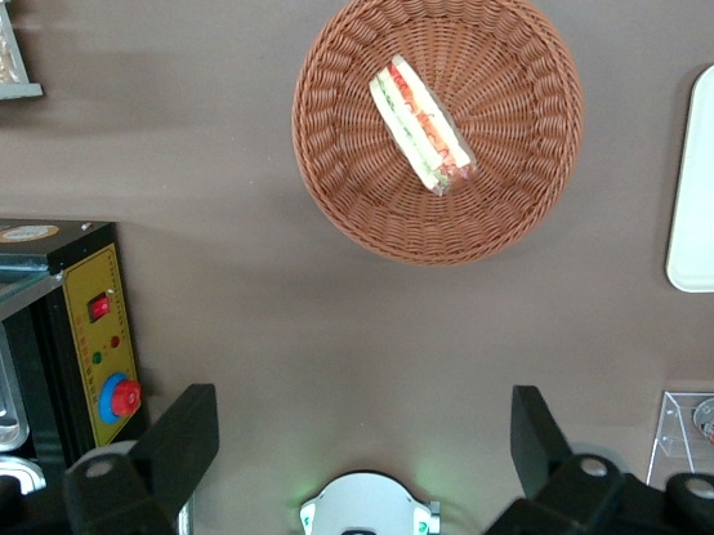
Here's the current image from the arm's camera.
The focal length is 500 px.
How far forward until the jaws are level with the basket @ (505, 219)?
Approximately 39.2 centimeters

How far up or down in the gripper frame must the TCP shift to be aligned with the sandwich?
Up: 9.8 centimeters

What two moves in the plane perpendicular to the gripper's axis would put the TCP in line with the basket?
Right: 12.5 centimeters, up: 0.1 centimeters

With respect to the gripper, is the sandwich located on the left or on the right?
Right

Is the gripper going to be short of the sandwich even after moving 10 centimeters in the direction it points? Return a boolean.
True

